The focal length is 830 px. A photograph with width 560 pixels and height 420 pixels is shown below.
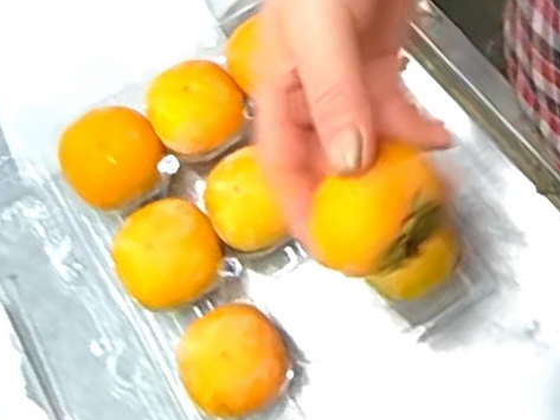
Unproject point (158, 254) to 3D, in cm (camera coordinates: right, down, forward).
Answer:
(-6.2, 2.3, 44.9)

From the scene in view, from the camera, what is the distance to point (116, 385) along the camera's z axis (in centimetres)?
48.0

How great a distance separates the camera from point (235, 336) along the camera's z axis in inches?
16.79

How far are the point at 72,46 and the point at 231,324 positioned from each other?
0.231 meters

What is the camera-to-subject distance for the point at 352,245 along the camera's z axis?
0.308m

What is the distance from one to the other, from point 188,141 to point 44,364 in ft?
0.493

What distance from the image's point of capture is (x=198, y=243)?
45.1cm

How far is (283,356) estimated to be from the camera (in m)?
0.433

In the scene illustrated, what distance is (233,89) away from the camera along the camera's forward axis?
480mm

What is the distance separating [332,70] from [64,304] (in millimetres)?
276

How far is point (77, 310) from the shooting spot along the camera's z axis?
503 millimetres

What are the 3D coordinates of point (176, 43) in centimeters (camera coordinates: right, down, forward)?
(-6.2, -10.3, 51.9)

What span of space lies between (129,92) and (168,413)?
0.185 m

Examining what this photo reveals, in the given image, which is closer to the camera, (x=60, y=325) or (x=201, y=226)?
(x=201, y=226)

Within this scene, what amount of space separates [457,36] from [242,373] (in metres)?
0.217

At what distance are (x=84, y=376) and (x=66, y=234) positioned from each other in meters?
0.083

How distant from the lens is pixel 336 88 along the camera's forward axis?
0.964 ft

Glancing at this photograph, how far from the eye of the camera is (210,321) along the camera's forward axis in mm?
437

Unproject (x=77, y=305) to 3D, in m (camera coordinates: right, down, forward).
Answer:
(-0.114, 0.054, 0.506)
